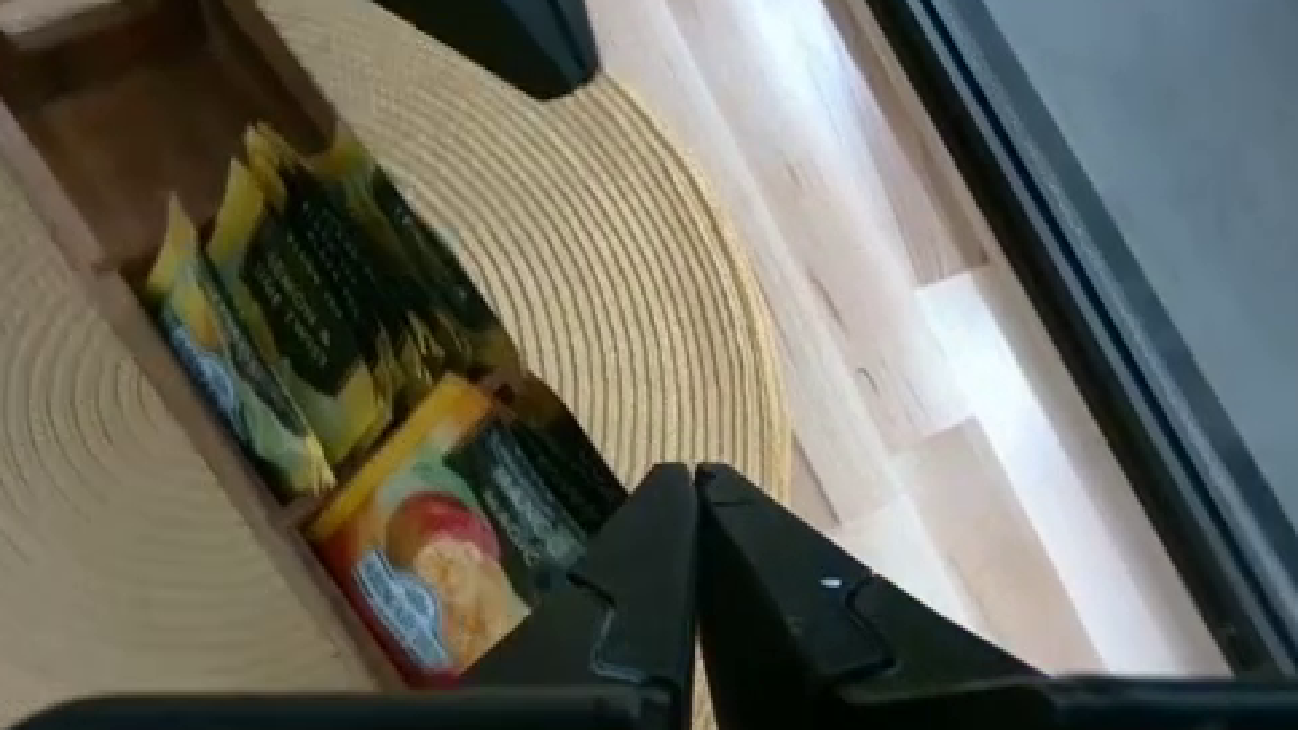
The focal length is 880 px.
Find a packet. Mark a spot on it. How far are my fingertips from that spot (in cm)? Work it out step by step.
Where the fingertips would meet: pixel (710, 507), depth ≈ 10.9 cm
Packet: pixel (186, 299), depth ≈ 20.6 cm
Forward = object depth - fingertip depth = 20.6 - 10.9 = 9.7 cm
Right of the fingertips ≈ -11.5 cm
Down from the fingertips ≈ -3.3 cm
Total distance = √(forward² + right² + down²) = √(9.7² + (-11.5)² + (-3.3)²) = 15.4 cm
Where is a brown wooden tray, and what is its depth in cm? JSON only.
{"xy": [113, 97], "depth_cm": 26.3}
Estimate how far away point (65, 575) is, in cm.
23.0
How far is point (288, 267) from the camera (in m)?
0.201
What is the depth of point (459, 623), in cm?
20.0
